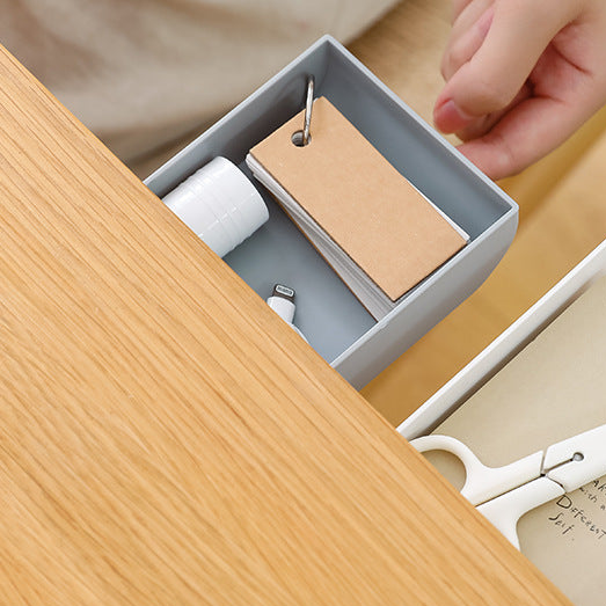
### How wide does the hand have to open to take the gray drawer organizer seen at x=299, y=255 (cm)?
approximately 11.2 centimetres

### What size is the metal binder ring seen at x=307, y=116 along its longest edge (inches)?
approximately 1.1 inches

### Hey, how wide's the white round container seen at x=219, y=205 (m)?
approximately 0.033 metres

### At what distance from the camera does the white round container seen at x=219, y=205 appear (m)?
approximately 0.583 metres

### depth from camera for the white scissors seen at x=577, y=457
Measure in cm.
approximately 54.1 centimetres

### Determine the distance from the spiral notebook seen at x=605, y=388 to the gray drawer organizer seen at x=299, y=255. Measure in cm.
approximately 13.8 centimetres

